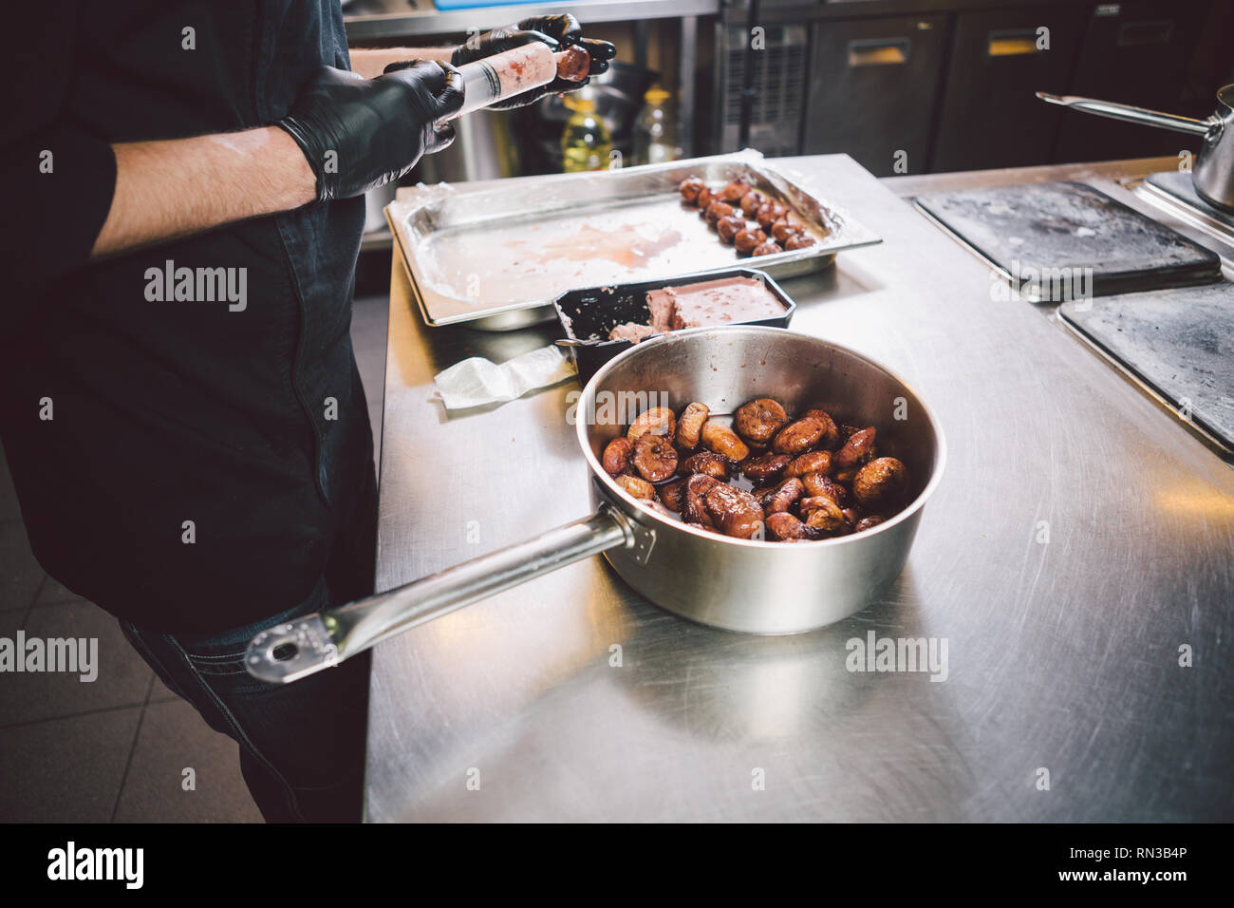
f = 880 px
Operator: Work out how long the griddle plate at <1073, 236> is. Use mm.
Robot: Maybe 299 mm.
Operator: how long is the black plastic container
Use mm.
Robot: 177 mm end to end.
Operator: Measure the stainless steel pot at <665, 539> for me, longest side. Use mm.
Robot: About 397 mm.
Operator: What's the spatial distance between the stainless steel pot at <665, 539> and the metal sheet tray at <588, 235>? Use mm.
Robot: ~535 mm
